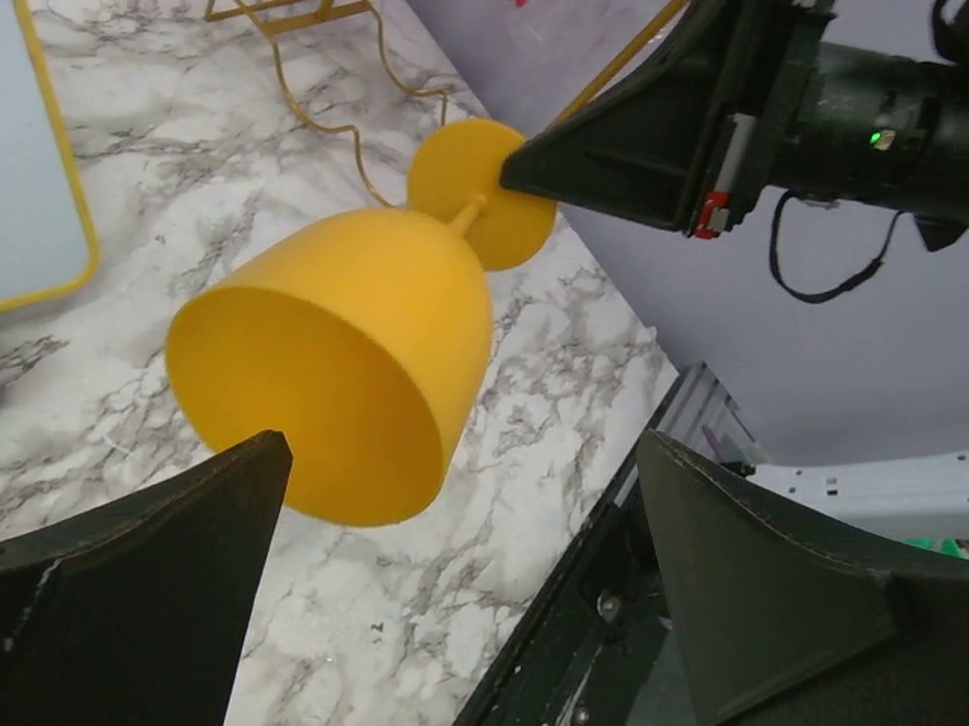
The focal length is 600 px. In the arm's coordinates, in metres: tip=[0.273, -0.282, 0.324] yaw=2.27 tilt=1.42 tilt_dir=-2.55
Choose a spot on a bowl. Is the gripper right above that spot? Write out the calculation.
Bowl: at (333, 378)
Spot straight below the gripper: (446, 454)
Offset right in the image ~ -0.031 m
Offset up in the image ~ 0.014 m
Image right, in the arm's axes = (cos(yaw), sin(yaw)) = (cos(2.27), sin(2.27)) = (-0.644, 0.765)
Image up, in the arm's axes = (-sin(yaw), cos(yaw)) = (-0.765, -0.644)
Move = offset right * image right + offset up * image up = -0.031 * (-0.644, 0.765) + 0.014 * (-0.765, -0.644) = (0.009, -0.033) m
Goal = tip + move = (0.273, -0.282) + (0.009, -0.033) = (0.282, -0.315) m
Length of the move = sqrt(0.009**2 + (-0.033)**2) = 0.034 m
Lined up (within 0.02 m)? 0.034 >= 0.02, so no
